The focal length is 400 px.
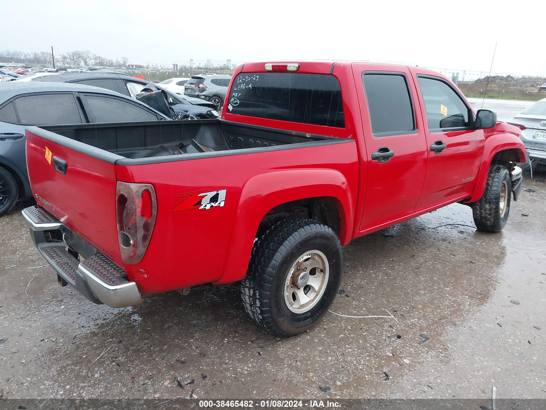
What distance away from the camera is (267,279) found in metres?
2.61

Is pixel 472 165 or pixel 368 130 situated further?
pixel 472 165

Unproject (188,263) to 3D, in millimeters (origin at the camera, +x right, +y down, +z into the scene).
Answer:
(-481, 334, 2273)

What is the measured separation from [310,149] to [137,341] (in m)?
1.87

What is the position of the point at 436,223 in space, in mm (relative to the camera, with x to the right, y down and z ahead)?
(2270, 264, 5531)

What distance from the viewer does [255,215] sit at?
245cm

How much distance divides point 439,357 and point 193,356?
174 centimetres

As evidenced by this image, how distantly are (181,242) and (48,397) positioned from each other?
1261 mm

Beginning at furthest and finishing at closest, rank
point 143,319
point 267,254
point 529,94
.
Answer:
point 529,94 → point 143,319 → point 267,254

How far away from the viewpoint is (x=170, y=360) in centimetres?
271

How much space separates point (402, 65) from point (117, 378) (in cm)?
340

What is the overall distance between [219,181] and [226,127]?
6.75ft

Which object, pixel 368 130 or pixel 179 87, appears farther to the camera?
pixel 179 87

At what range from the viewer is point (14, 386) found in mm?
2439

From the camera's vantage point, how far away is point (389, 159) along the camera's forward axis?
329 cm

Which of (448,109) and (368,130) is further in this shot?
(448,109)

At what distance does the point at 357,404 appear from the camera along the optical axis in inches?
94.0

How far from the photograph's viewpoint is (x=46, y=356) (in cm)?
270

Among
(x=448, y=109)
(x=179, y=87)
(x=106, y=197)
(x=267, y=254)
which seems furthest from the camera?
(x=179, y=87)

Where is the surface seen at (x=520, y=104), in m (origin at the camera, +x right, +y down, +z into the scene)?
(15.52, -6.31, 24.94)

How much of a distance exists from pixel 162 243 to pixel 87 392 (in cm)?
111

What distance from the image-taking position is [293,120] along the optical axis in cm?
354

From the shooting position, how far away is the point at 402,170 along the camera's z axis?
3443 mm
